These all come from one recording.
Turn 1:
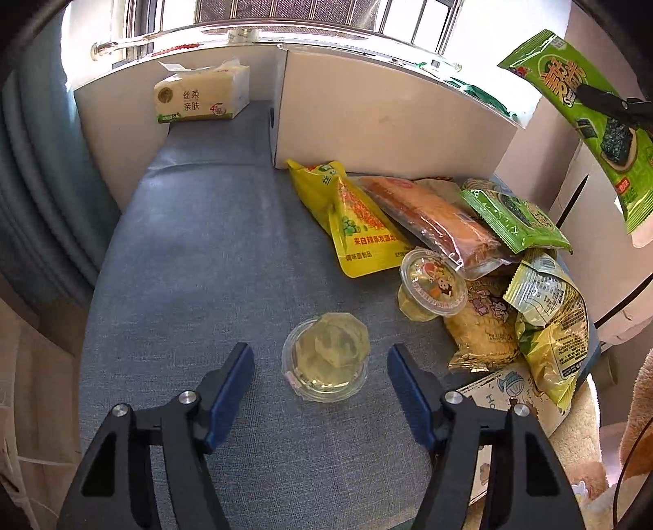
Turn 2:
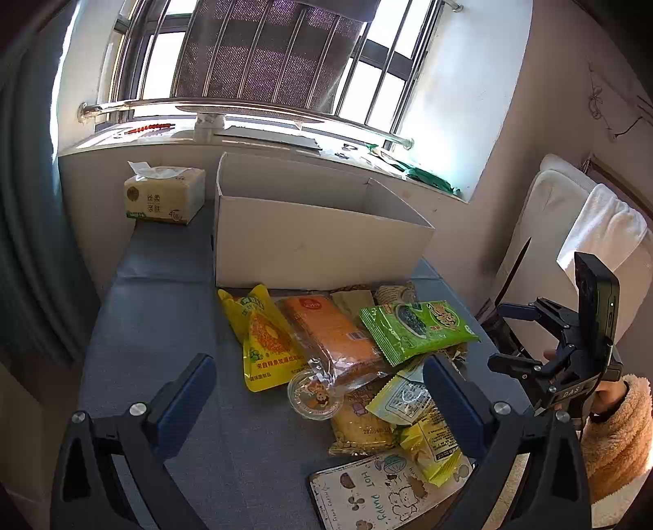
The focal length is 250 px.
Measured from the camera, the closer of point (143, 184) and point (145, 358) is point (145, 358).
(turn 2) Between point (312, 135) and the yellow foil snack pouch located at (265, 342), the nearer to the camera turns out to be the yellow foil snack pouch located at (265, 342).
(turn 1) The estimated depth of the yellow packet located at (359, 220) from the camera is 156 mm.
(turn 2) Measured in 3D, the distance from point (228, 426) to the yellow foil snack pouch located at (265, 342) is 83 mm.
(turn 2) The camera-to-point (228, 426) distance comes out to 174 mm.
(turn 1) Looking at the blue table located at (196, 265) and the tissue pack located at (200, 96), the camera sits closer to the blue table.
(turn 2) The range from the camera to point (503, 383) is 289 mm.
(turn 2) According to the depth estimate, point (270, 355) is 213 mm from the camera.
